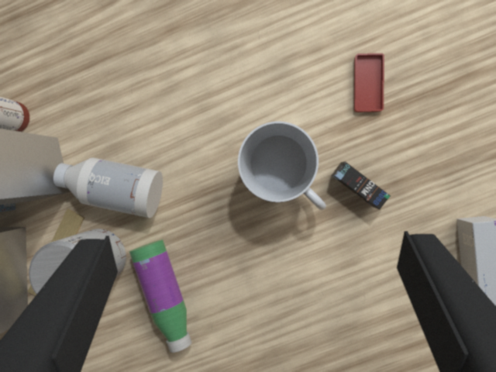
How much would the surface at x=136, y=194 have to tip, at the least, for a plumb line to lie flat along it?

88°.

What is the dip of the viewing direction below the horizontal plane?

85°.

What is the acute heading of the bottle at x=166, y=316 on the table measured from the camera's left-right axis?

71°.

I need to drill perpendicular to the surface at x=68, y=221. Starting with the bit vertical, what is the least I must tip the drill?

0°.

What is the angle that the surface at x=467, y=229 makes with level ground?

90°.

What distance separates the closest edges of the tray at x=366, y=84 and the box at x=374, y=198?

6.6 cm.

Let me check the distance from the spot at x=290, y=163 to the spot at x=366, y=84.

13.8 cm.

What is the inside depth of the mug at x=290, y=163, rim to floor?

9.7 cm.

